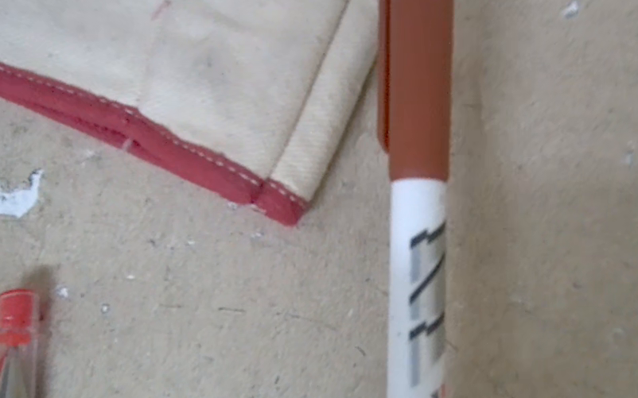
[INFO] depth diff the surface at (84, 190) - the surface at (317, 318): 1 inch
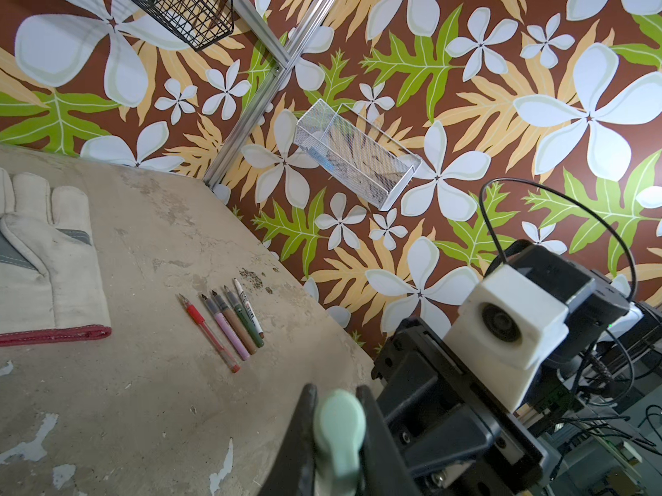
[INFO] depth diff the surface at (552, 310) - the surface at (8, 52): -10 inches
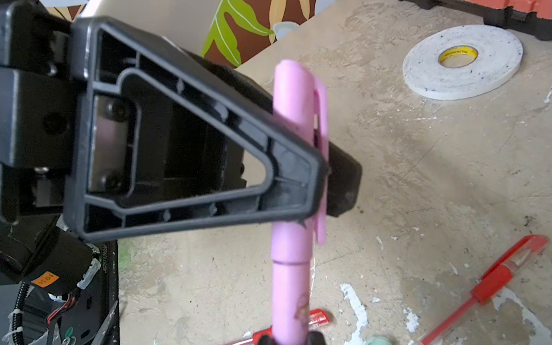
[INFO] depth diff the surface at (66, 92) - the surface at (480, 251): -5 inches
